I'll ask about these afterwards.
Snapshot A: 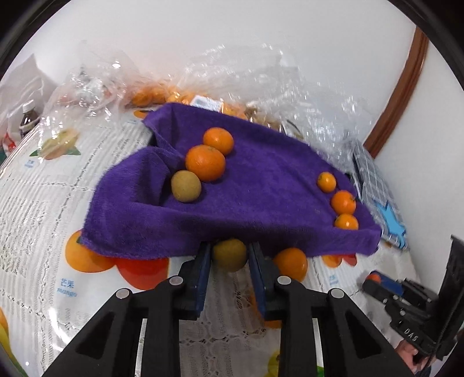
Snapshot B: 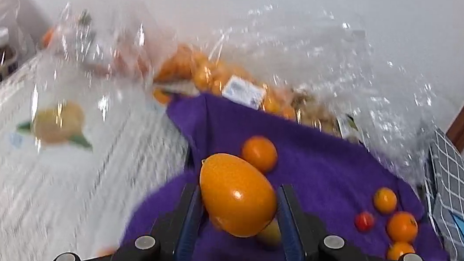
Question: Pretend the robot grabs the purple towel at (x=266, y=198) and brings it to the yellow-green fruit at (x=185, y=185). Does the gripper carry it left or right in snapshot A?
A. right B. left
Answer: B.

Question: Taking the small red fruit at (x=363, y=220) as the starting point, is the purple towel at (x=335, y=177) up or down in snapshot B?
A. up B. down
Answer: A.

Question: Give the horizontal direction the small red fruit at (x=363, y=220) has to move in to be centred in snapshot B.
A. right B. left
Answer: B.

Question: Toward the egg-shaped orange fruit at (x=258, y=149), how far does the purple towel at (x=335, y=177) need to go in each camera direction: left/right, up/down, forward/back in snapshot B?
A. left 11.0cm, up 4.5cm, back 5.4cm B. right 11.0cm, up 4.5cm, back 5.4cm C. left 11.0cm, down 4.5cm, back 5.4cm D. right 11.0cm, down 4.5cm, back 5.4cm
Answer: A.

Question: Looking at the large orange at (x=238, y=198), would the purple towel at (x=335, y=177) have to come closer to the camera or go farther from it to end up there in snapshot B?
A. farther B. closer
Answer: B.

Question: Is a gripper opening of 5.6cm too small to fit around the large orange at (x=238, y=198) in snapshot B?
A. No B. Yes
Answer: A.

